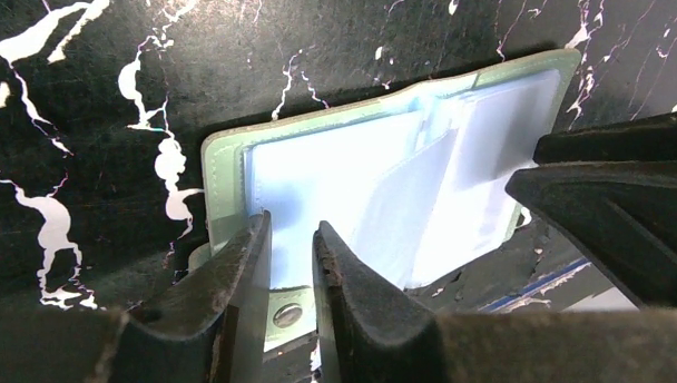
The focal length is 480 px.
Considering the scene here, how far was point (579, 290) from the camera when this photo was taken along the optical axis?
1.301ft

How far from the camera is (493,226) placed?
0.249m

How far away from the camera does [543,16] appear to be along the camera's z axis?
0.183m

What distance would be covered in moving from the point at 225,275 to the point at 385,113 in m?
0.089

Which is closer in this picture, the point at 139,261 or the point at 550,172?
the point at 139,261

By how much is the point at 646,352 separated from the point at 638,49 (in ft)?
0.817

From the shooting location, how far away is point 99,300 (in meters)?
0.142

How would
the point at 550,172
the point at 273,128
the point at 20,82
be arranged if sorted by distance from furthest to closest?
the point at 550,172
the point at 273,128
the point at 20,82

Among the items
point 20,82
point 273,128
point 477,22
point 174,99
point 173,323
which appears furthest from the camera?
point 477,22

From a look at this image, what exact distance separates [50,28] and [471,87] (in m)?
0.138

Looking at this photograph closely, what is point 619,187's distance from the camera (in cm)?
17.0

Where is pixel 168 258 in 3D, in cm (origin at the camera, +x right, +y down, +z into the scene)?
(-5.3, 2.1, 14.8)

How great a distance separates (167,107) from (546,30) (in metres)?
0.147

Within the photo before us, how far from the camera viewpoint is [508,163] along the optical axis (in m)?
0.221

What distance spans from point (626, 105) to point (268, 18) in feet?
0.719

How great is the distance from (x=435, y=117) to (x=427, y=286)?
115 mm

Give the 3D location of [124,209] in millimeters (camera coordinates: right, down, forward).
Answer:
(-59, 5, 129)

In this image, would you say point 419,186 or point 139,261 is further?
point 419,186

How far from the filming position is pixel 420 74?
0.538 ft

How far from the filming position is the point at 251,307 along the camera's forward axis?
10.1 cm

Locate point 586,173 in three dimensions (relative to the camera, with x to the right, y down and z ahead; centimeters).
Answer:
(8.6, -0.7, 17.6)

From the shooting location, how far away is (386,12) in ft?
0.464

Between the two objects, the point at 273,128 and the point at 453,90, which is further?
the point at 453,90
